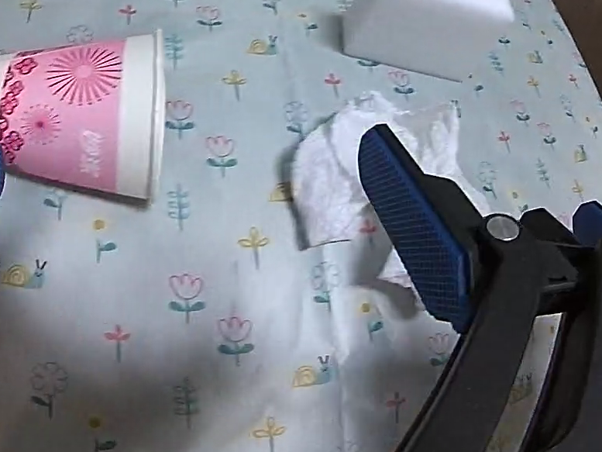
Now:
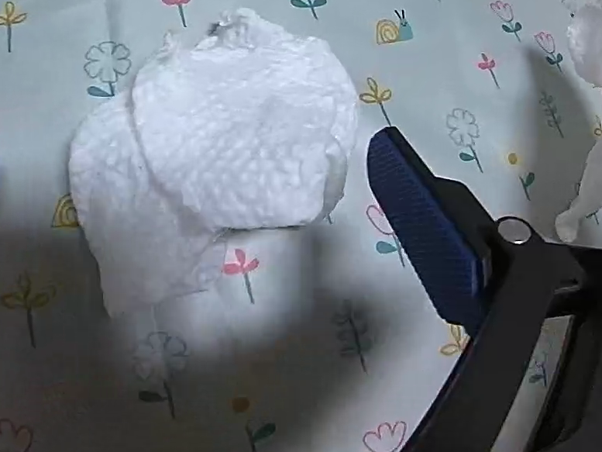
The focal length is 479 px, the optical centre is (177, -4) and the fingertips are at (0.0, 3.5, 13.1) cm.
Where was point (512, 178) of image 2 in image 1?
[514, 206]
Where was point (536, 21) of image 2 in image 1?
[540, 115]
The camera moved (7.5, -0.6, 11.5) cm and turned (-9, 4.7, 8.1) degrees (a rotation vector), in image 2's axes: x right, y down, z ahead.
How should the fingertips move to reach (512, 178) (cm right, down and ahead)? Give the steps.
Match in image 1: (514, 206)
Lens distortion: too large to triangulate
Depth: about 14.3 cm
Right of the camera: about 13.1 cm
Down from the camera: about 7.1 cm
Offset = (right, down, depth) - fingertips = (13.1, 7.1, 14.3) - (0.0, 3.5, 13.1) = (13.1, 3.6, 1.2) cm
Between the fingers? no
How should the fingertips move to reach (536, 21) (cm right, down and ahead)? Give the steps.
Match in image 1: (540, 115)
Lens distortion: too large to triangulate
Depth: about 19.4 cm
Right of the camera: about 18.3 cm
Down from the camera: about 1.3 cm
Offset = (right, down, depth) - fingertips = (18.3, 1.3, 19.4) - (0.0, 3.5, 13.1) = (18.3, -2.2, 6.3) cm
Between the fingers? no
